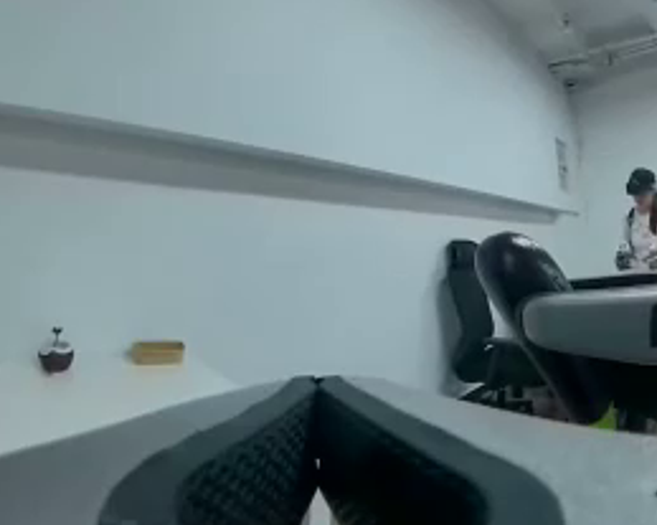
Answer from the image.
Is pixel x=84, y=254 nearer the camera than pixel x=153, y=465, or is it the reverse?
pixel x=153, y=465
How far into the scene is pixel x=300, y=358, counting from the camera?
1660 millimetres
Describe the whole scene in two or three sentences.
The view looks past dark gripper fingers toward a plain white wall with a long ledge running along it. On the left, a small dark and white object with a stem and a tan block sit on a white surface. On the right are black office chairs, part of another table and a person wearing dark headwear.
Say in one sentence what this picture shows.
A dark gripper points across a white surface holding two small objects, with black chairs and a person in the background of a white-walled room.
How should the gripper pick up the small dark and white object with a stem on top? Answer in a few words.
Grasp its sides gently.
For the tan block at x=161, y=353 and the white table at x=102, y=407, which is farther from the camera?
the tan block
